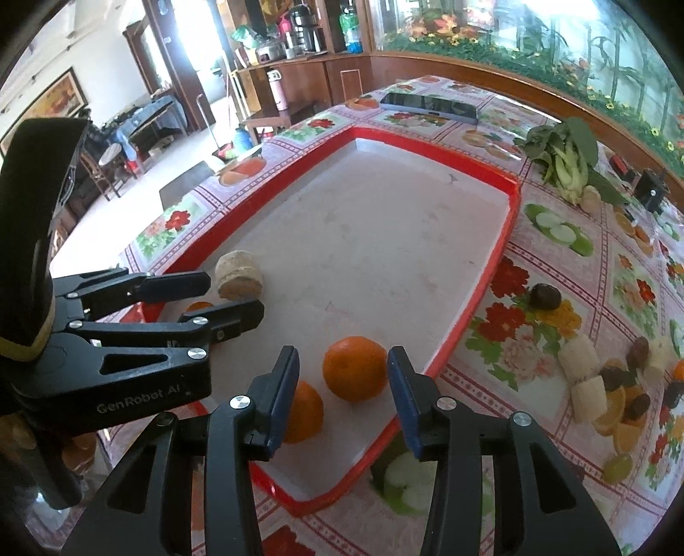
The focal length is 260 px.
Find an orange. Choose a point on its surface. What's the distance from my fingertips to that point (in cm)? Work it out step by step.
Where the fingertips would meet: pixel (341, 358), depth ≈ 12.9 cm
Orange: pixel (355, 363), depth ≈ 12.6 cm
Forward = object depth − fingertip depth = 12.6 − 12.9 = -0.3 cm
Right of the fingertips ≈ 0.6 cm
Down from the fingertips ≈ 0.2 cm
Straight-line distance = √(forward² + right² + down²) = √((-0.3)² + 0.6² + 0.2²) = 0.7 cm
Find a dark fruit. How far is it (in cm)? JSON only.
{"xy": [545, 298], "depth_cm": 14.3}
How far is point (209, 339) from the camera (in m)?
0.106
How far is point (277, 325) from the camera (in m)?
0.175
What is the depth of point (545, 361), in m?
0.131
